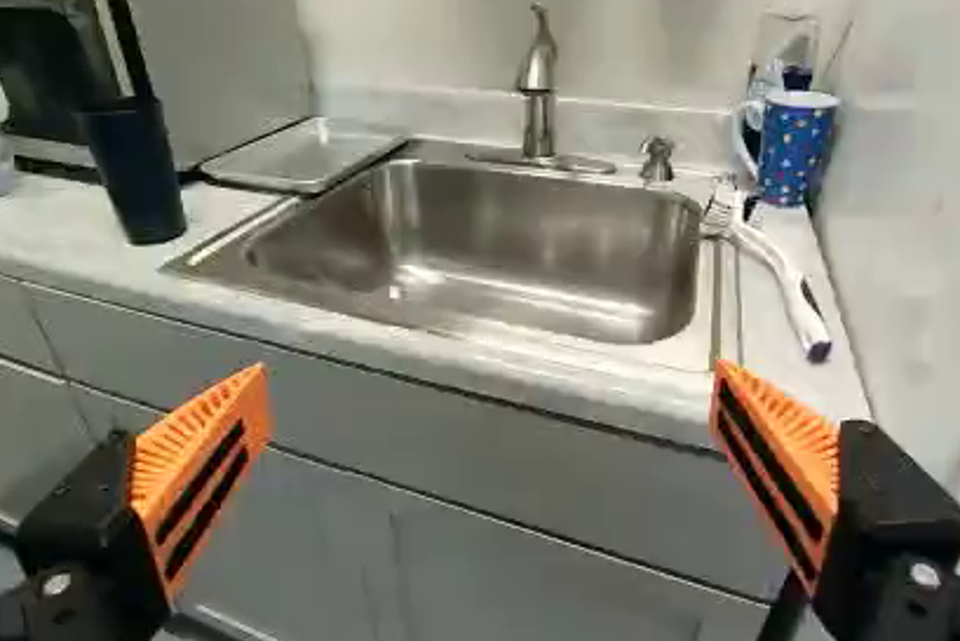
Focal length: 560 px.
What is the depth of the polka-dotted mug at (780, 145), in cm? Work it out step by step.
Actual size ≈ 14.7 cm
Edges: (770, 203), (791, 90)
Size in pixels = √((791 − 770)² + (203 − 90)²) = 115 px
Depth = focal length × actual size / size in pixels = 560 × 14.7 / 115 = 71.6 cm
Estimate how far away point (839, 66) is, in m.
0.749
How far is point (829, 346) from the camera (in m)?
0.468
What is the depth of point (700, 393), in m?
0.444
